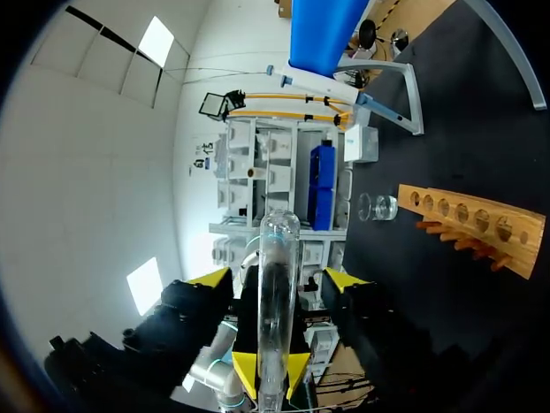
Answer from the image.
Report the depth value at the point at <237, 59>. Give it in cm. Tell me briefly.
The point at <237, 59> is at a depth of 205.5 cm.
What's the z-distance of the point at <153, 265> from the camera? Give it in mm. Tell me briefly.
From where the picture was taken, the point at <153, 265> is about 1928 mm away.
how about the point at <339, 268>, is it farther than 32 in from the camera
yes
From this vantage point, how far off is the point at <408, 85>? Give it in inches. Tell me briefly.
Relative to the camera, the point at <408, 85> sits at a depth of 9.8 in.
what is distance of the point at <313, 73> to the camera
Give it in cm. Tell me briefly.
The point at <313, 73> sits 22.6 cm from the camera.
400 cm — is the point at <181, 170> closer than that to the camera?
yes
